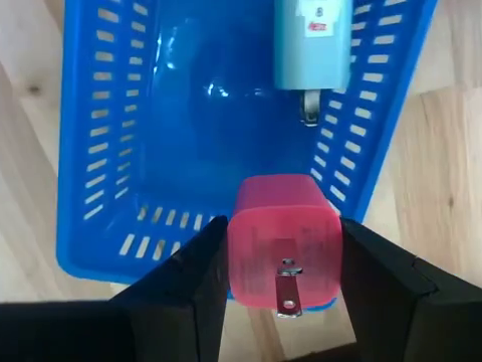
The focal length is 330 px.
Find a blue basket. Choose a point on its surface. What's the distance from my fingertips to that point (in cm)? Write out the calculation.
Where the fingertips would meet: pixel (288, 236), depth ~ 10.9 cm
Blue basket: pixel (182, 125), depth ~ 16.6 cm
Forward = object depth - fingertip depth = 16.6 - 10.9 = 5.7 cm
Right of the fingertips ~ -4.8 cm
Down from the fingertips ~ -4.6 cm
Straight-line distance = sqrt(forward**2 + right**2 + down**2) = sqrt(5.7**2 + (-4.8)**2 + (-4.6)**2) = 8.8 cm
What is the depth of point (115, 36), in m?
0.121
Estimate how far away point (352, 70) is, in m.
0.140
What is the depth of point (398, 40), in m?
0.116
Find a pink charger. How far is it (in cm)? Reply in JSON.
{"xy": [284, 227], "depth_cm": 9.3}
